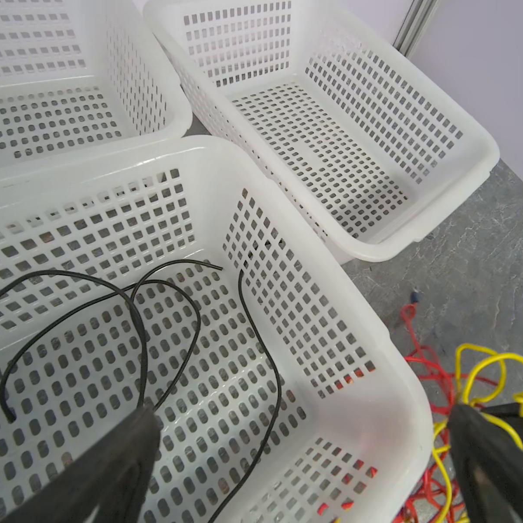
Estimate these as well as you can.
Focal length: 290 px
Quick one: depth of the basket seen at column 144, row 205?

9.1 inches

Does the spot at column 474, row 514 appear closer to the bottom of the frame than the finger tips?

yes

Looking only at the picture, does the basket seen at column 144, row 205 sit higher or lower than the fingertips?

higher

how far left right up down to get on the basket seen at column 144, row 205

left 4.6 inches, then up 0.7 inches

